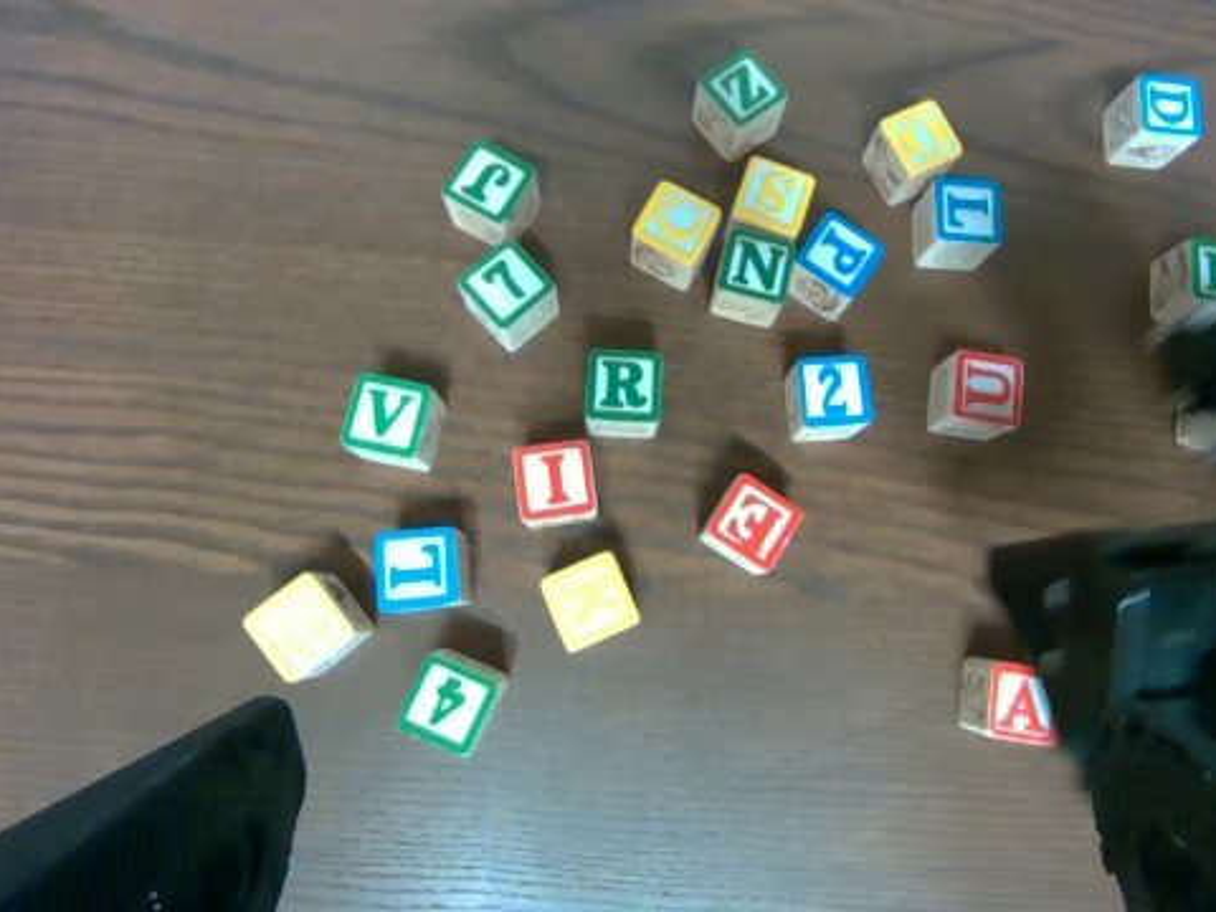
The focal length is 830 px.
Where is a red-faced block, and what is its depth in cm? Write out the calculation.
Position in the image: (753, 520)
Endpoints: (718, 504), (784, 547)
Span in the image = sqrt((784 - 718)**2 + (547 - 504)**2) = 79 px
True span ~ 3.1 cm
Depth = focal length * true span / span in the image = 830 * 3.1 / 79 = 32.6 cm
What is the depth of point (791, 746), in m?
0.343
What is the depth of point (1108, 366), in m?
0.387
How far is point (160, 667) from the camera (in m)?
0.325
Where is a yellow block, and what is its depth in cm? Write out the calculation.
Position in the image: (586, 591)
Endpoints: (552, 617), (627, 585)
Span in the image = sqrt((627 - 552)**2 + (617 - 585)**2) = 82 px
True span ~ 3.1 cm
Depth = focal length * true span / span in the image = 830 * 3.1 / 82 = 31.4 cm
